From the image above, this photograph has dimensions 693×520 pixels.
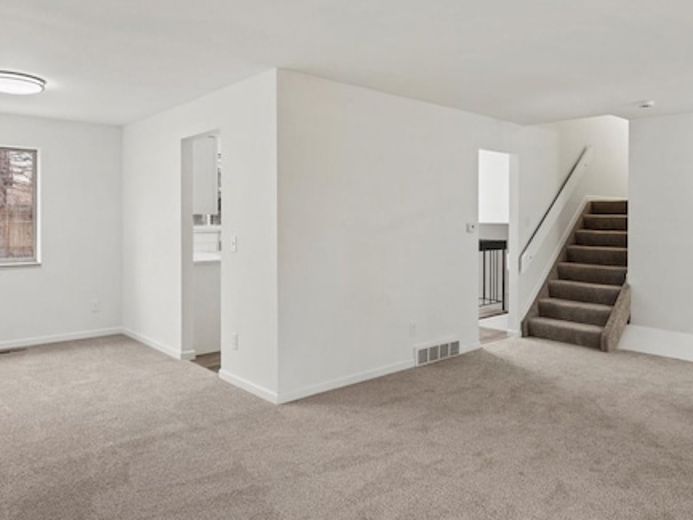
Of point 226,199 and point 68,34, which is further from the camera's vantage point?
point 226,199

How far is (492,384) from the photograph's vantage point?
170 inches

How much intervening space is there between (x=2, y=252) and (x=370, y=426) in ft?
14.8

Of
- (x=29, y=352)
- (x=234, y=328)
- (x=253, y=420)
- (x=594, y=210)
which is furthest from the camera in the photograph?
(x=594, y=210)

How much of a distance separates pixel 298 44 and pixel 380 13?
26.8 inches

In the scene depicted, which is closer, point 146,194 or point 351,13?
point 351,13

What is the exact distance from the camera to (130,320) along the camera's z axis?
19.9ft

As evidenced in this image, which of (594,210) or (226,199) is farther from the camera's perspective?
(594,210)

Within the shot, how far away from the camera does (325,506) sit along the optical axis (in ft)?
8.16

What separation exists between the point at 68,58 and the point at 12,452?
2496mm

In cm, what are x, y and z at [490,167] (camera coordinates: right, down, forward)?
(219, -142, 791)

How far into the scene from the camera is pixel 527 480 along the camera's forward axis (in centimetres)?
273

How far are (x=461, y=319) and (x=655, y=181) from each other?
254 cm

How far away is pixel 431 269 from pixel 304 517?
295 centimetres

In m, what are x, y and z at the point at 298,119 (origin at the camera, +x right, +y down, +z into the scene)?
(-0.36, -1.05, 3.83)

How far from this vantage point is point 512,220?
20.1ft

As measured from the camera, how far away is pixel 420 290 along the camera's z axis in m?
4.87

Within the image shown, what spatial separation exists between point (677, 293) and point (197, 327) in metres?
4.93

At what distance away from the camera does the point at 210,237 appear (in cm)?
645

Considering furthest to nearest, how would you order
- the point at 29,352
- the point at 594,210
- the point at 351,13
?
the point at 594,210 → the point at 29,352 → the point at 351,13

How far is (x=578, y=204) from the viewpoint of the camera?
7.16m

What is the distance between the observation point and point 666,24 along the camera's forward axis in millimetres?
2871

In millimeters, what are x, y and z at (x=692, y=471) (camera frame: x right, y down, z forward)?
(1814, 1101, 2839)
